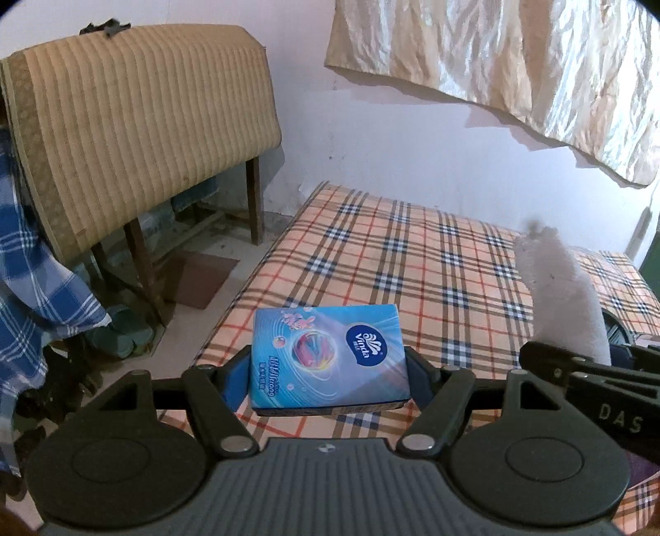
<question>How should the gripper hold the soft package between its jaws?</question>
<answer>Gently, without crushing it.</answer>
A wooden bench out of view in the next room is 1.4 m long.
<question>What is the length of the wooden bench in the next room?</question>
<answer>1.4 m</answer>
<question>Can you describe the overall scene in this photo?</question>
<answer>A black gripper holds a packaged item in front of a bed with a checked cover. A woven mat is draped over a wooden frame on the left, and a shiny pale curtain hangs against a white wall.</answer>
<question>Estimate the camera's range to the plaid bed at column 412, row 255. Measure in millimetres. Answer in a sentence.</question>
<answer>In camera coordinates, the plaid bed at column 412, row 255 has a depth of 481 mm.</answer>
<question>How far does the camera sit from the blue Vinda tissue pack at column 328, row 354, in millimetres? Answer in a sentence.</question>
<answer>The z-distance from the camera to the blue Vinda tissue pack at column 328, row 354 is 124 mm.</answer>
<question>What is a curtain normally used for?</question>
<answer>It is used to cover a window and block light or give privacy.</answer>
